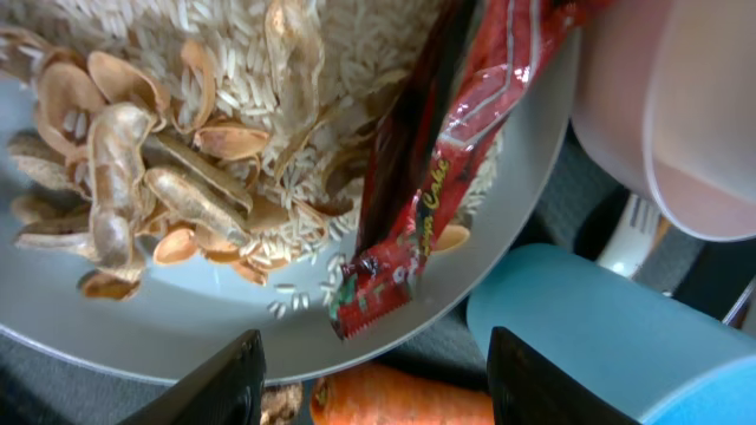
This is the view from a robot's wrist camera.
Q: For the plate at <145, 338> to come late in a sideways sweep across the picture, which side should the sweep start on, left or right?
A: right
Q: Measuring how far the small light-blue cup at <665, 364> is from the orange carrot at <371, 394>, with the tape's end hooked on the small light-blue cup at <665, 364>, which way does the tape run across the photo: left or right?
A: left
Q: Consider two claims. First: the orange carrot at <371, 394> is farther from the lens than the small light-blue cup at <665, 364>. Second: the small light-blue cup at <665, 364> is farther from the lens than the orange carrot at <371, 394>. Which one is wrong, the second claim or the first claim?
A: the second claim
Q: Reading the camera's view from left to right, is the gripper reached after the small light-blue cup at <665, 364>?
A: no
